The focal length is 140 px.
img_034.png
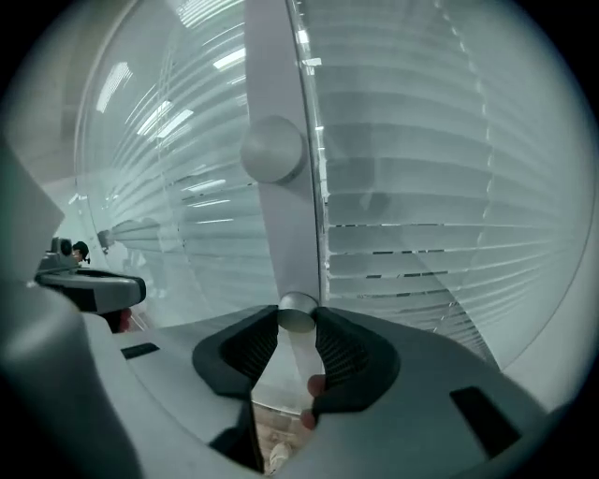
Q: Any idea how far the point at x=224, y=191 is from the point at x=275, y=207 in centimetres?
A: 8.0
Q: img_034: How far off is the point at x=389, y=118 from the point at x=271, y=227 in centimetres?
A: 12.5
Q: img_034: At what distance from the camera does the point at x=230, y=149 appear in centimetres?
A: 11.6
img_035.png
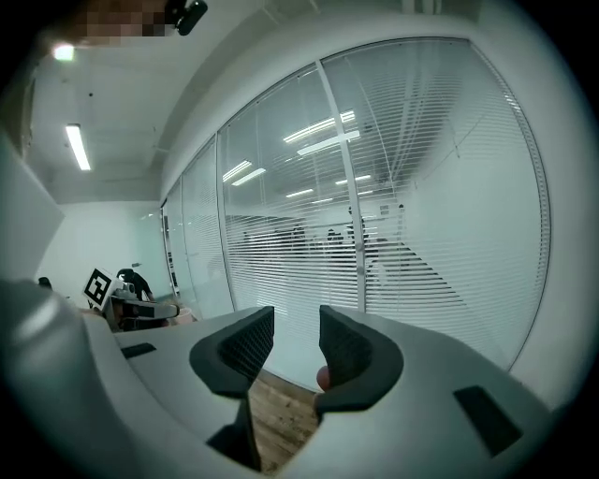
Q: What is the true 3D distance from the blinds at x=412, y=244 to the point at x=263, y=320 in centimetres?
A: 64.9
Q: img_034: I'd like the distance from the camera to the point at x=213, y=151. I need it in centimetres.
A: 12.0
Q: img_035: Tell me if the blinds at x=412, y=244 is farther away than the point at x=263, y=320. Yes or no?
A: Yes.
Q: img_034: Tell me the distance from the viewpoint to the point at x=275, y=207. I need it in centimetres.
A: 8.8
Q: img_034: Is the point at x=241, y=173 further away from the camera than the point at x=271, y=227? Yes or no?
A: Yes.
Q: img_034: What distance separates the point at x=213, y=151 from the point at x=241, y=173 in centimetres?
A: 4.4
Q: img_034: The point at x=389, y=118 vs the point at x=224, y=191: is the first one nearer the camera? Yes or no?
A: Yes.
